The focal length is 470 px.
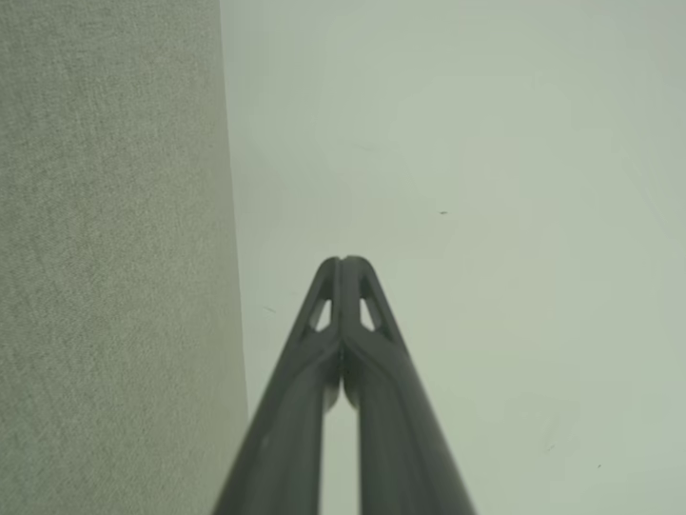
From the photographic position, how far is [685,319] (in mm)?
650

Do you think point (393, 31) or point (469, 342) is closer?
point (393, 31)

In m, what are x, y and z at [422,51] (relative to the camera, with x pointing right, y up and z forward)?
(0.093, 0.240, 0.524)

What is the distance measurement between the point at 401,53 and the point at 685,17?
1.015 ft

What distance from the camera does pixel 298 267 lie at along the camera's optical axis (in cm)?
68.2

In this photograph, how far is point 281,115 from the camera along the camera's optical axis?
1.880 ft

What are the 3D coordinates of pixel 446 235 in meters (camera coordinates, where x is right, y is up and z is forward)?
(0.141, 0.031, 0.640)

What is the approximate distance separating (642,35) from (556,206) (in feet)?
0.712

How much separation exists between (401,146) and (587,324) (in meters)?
0.379

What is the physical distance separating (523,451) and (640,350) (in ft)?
0.827

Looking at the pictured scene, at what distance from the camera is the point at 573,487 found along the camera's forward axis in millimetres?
788

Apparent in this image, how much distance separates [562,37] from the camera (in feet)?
1.653

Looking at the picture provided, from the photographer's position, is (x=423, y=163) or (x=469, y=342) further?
(x=469, y=342)

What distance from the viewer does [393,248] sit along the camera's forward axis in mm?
657

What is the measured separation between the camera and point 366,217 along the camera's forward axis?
0.636 metres

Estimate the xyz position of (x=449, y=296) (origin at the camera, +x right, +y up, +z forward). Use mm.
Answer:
(155, -57, 689)

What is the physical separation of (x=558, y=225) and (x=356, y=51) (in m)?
0.346

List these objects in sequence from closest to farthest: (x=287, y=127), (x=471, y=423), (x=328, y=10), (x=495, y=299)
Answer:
1. (x=328, y=10)
2. (x=287, y=127)
3. (x=495, y=299)
4. (x=471, y=423)

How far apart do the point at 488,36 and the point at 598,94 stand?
0.148 metres

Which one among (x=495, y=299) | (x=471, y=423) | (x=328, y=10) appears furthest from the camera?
(x=471, y=423)

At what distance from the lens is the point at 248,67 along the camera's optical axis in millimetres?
547

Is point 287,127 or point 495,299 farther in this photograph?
point 495,299

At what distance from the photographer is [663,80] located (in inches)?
20.20
